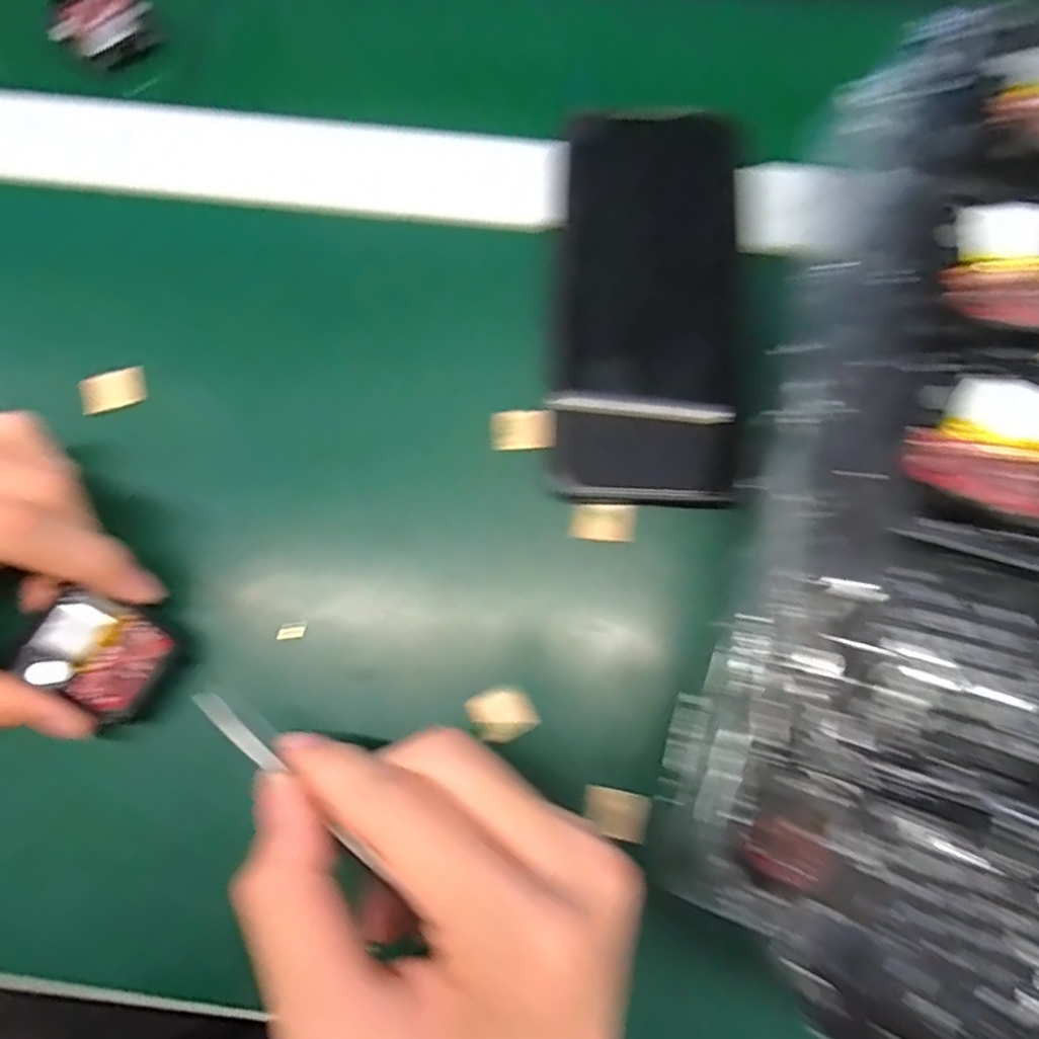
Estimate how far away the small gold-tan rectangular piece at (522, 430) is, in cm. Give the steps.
Opposite edges: (489, 430), (555, 428)
True size ≈ 2.5 cm
Size in pixels = sqrt((555 - 489)^2 + (430 - 428)^2) = 66 px
Focal length ≈ 650 px
Distance = focal length * true size / size in pixels = 650 * 2.5 / 66 = 24.6 cm
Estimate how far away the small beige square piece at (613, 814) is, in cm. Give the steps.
Opposite edges: (583, 806), (648, 821)
True size ≈ 2.3 cm
Size in pixels = sqrt((648 - 583)^2 + (821 - 806)^2) = 67 px
Distance = focal length * true size / size in pixels = 650 * 2.3 / 67 = 22.3 cm
